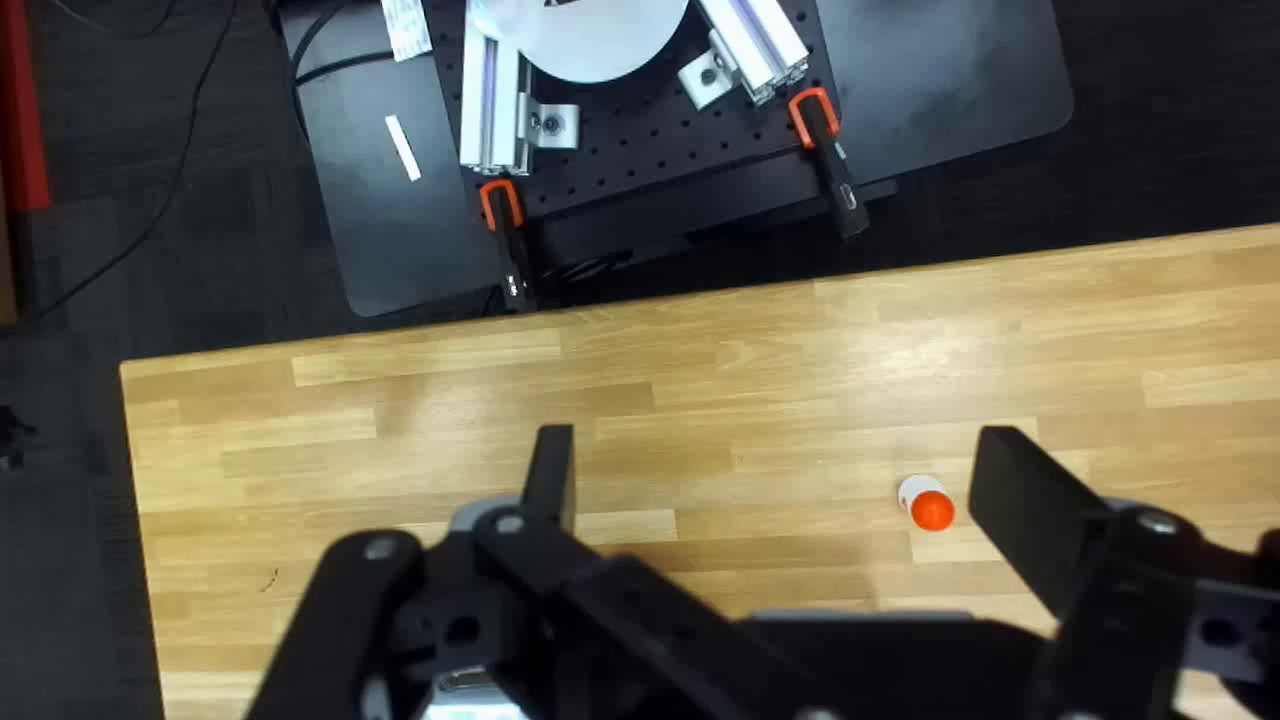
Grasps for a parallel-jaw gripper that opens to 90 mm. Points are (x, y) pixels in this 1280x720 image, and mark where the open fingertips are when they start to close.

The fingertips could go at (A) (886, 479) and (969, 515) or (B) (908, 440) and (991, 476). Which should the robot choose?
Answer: A

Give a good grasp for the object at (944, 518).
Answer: [[896, 518], [954, 484]]

